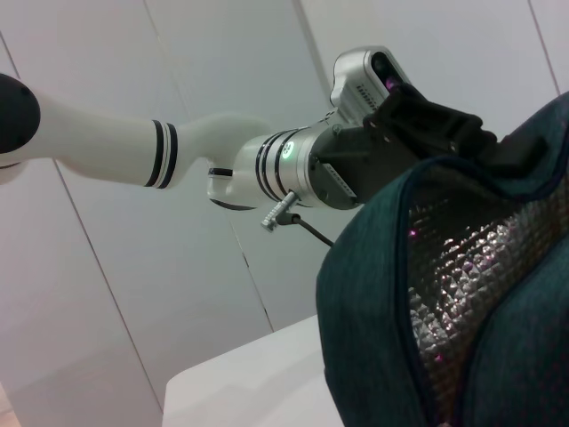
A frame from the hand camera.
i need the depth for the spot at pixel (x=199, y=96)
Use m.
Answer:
About 1.32 m
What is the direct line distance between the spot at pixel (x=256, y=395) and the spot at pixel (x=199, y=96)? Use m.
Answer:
About 0.90 m
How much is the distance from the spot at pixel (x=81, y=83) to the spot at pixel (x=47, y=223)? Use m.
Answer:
About 0.35 m
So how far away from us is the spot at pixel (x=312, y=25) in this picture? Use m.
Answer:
About 1.23 m
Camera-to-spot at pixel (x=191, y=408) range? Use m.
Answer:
About 0.61 m
